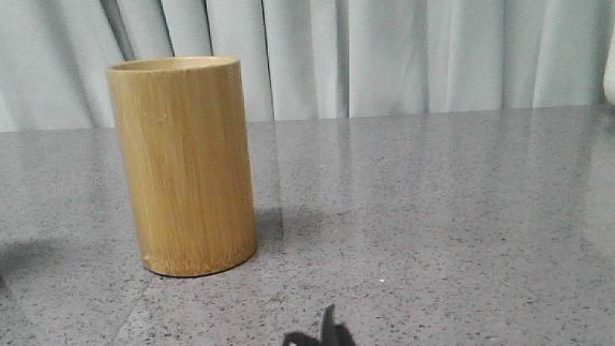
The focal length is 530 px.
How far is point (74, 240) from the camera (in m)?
0.412
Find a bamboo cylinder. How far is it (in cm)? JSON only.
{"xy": [179, 114], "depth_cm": 30.3}
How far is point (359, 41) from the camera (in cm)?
71.4
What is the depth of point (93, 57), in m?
0.731
